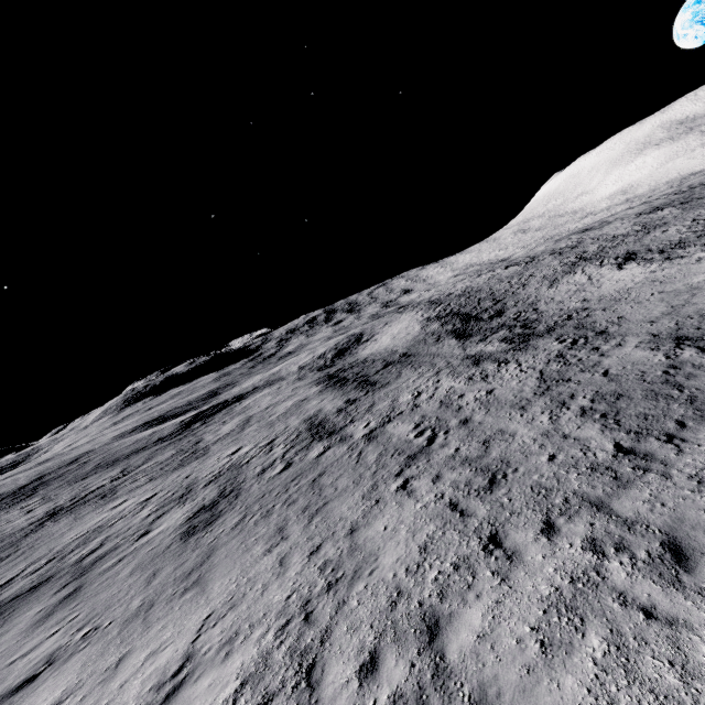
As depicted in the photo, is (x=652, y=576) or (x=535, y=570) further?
(x=535, y=570)

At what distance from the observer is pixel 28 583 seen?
1623 cm

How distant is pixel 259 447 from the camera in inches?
912

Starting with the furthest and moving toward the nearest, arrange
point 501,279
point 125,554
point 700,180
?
point 700,180
point 501,279
point 125,554

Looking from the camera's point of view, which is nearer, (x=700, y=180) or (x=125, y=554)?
(x=125, y=554)

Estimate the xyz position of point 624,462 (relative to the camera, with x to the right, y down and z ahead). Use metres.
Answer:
(6.24, 2.52, 8.10)

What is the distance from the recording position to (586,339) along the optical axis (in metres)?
19.0

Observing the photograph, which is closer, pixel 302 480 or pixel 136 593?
pixel 136 593

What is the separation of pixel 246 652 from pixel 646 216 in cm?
7556

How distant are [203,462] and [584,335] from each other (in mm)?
25905

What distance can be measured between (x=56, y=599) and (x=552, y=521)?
17519 millimetres

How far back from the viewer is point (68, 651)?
9727mm

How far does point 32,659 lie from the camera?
1009 centimetres

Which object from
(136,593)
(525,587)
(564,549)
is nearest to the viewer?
(525,587)

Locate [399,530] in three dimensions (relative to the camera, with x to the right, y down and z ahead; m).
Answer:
(1.18, 4.50, 8.92)

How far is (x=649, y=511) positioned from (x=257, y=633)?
7.99 m

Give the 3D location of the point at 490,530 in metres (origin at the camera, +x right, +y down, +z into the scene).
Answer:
(2.97, 3.82, 7.57)

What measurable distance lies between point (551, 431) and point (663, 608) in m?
6.66

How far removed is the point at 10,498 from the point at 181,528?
37.9 m

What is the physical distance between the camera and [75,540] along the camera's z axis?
64.2ft

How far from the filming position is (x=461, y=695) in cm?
461

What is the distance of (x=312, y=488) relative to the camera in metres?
13.9

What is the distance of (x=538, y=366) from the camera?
17.7m
